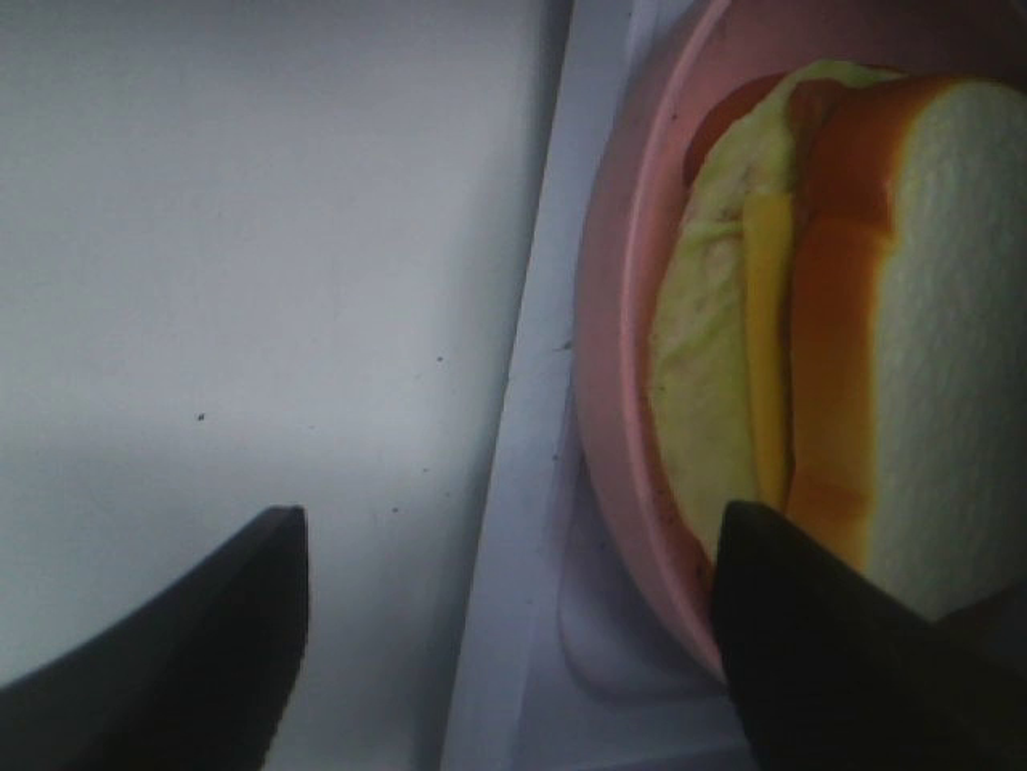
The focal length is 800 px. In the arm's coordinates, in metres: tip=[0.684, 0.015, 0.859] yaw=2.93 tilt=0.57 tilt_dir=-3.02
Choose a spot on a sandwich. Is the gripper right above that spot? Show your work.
Sandwich: pixel (947, 320)
Going straight down, the gripper lands at: (295, 409)
Error right in the image ~ 0.108 m
Error up in the image ~ 0.030 m
Image right, in the arm's axes = (cos(yaw), sin(yaw)) = (cos(2.93), sin(2.93)) = (-0.978, 0.210)
Image up, in the arm's axes = (-sin(yaw), cos(yaw)) = (-0.210, -0.978)
Move = error right * image right + error up * image up = 0.108 * (-0.978, 0.210) + 0.030 * (-0.210, -0.978) = (-0.112, -0.007) m
Target = tip + move = (0.684, 0.015) + (-0.112, -0.007) = (0.572, 0.008) m
Distance to move = sqrt((-0.112)**2 + (-0.007)**2) = 0.112 m
Lined up (within 0.02 m)? 0.112 >= 0.02, so no
